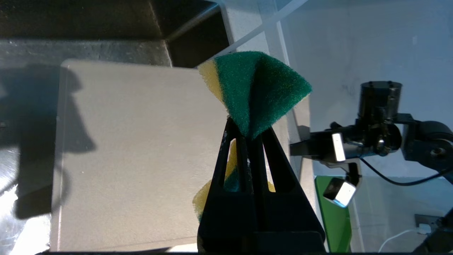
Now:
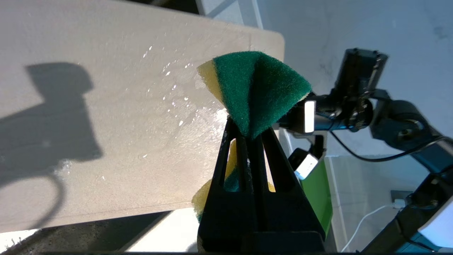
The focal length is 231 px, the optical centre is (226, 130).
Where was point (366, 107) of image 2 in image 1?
[392, 131]
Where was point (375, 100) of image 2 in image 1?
[401, 125]
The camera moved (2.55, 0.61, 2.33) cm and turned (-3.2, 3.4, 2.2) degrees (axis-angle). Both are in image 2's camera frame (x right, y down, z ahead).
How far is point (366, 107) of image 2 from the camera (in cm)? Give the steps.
Match in image 1: (392, 131)
Lens distortion: small
With the camera's turn undone = (392, 131) rotated by (3.2, -3.4, -2.2) degrees = (372, 112)
Shift in x = 372 - 366 = 6 px, too small to triangulate
Depth by eye: about 34.9 cm
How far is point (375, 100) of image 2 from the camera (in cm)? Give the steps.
Match in image 1: (401, 125)
Lens distortion: small
With the camera's turn undone = (401, 125) rotated by (3.2, -3.4, -2.2) degrees = (380, 106)
Shift in y = 106 - 100 = 6 px, too small to triangulate
Depth by eye: about 36.1 cm
